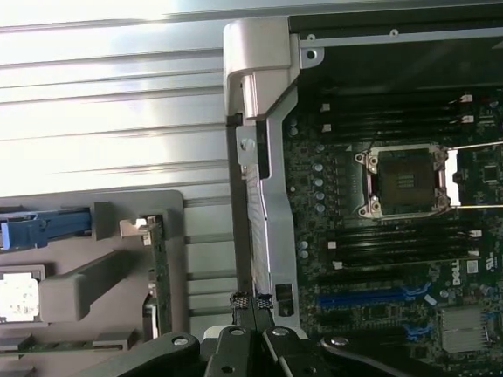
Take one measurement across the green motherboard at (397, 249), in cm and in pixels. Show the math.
Actual size ≈ 25.9 cm
Edges: (397, 94), (397, 345)
Size in pixels = 345 - 94 = 251 px
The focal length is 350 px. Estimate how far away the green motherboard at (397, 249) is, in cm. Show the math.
Depth = focal length * actual size / size in pixels = 350 * 25.9 / 251 = 36.1 cm
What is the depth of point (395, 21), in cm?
20.1
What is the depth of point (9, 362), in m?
0.36
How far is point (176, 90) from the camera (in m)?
0.37
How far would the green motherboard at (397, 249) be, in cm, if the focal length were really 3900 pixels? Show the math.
Depth = focal length * actual size / size in pixels = 3900 * 25.9 / 251 = 402.4 cm
